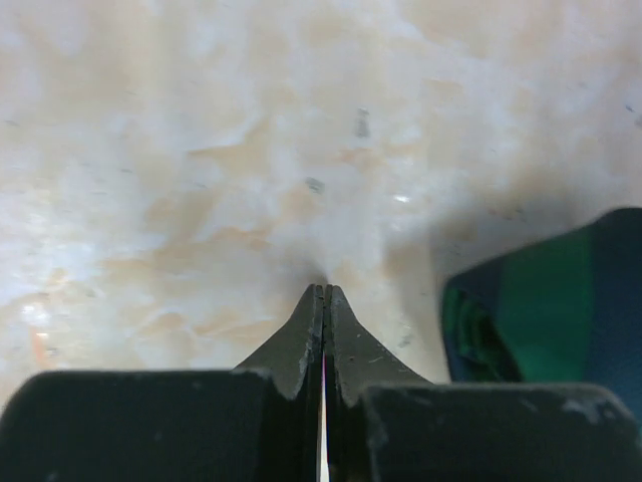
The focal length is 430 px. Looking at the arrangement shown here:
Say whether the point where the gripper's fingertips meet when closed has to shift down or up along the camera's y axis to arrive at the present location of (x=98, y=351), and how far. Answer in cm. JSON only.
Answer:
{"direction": "down", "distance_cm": 1.8}

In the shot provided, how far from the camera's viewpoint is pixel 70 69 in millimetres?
126

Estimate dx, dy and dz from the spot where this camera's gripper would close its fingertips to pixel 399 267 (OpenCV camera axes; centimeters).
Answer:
(2.7, -1.0, 0.7)

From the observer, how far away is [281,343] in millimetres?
95

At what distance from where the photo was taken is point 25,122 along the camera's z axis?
0.127 meters

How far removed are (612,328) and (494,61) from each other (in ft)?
0.304

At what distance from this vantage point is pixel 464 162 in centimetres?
15.2

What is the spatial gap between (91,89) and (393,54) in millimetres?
94

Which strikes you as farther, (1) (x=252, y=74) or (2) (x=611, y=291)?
(1) (x=252, y=74)

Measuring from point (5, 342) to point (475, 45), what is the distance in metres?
0.183

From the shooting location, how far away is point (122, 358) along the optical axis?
5.79 inches

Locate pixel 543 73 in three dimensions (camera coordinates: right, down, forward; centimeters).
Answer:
(7.8, -5.9, 15.0)

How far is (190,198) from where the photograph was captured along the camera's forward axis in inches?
5.49

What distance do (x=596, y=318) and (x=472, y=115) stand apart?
76 millimetres

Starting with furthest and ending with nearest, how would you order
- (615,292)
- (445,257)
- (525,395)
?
(445,257) → (615,292) → (525,395)

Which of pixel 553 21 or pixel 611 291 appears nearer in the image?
pixel 611 291

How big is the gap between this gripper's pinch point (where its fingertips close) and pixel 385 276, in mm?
24

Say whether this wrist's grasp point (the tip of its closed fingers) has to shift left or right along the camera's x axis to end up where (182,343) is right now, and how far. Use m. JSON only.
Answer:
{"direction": "left", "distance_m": 0.049}

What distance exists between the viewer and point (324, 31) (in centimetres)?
13.5

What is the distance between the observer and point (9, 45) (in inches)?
4.82

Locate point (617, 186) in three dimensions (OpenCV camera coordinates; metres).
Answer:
(0.114, -0.021, 0.164)

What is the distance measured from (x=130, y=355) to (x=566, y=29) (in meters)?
0.187

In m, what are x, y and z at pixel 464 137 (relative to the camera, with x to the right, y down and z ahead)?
(0.050, -0.036, 0.150)

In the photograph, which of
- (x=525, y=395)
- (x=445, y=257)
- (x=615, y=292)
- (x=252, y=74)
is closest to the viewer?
(x=525, y=395)

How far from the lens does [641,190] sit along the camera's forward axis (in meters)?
0.167

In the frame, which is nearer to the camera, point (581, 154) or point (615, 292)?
point (615, 292)

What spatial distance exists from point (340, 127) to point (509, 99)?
6.1 centimetres
